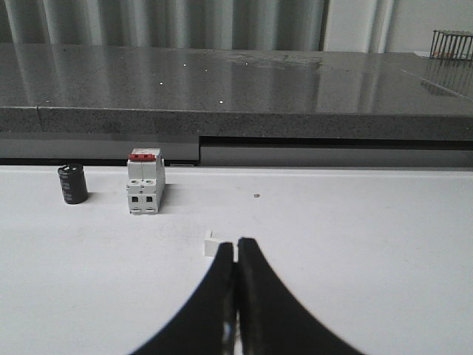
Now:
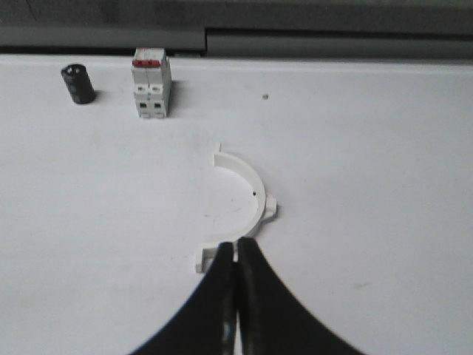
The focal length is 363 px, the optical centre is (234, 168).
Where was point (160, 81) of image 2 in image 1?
[154, 175]
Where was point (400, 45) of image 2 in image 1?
[380, 153]
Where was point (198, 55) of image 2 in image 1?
[192, 165]
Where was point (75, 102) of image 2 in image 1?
[67, 201]
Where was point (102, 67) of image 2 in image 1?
[98, 174]
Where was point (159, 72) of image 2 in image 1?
[154, 165]
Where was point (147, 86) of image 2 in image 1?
[141, 179]
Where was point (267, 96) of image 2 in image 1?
[258, 195]
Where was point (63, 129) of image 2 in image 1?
[50, 224]
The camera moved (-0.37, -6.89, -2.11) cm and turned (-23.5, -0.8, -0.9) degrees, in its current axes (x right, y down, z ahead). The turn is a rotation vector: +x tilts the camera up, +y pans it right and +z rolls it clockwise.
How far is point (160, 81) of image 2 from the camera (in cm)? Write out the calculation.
Same point in image 1: (154, 175)
Lens distortion: small
With the camera's turn undone = (154, 175) rotated by (23.5, 0.8, 0.9) degrees = (154, 17)
Shift in y = 17 - 81 = -64 px
Pixels from centre = 17 - 168 = -151 px
Depth = (focal length * move down - pixels from centre * move ahead) / shift = (363 * (-6.89) - (-151) * (-2.11)) / (-64) = (-2501.07 - 318.61) / (-64) = -2819.68 / (-64) = 44.1 cm
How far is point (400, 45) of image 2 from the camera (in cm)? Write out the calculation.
Same point in image 1: (380, 153)
Lens distortion: small
With the camera's turn undone = (380, 153) rotated by (23.5, 0.8, 0.9) degrees = (404, -6)
Shift in y = -6 - 45 = -51 px
Pixels from centre = -6 - 168 = -174 px
Depth = (focal length * move down - pixels from centre * move ahead) / shift = (363 * (-6.89) - (-174) * (-2.11)) / (-51) = (-2501.07 - 367.14) / (-51) = -2868.21 / (-51) = 56.2 cm
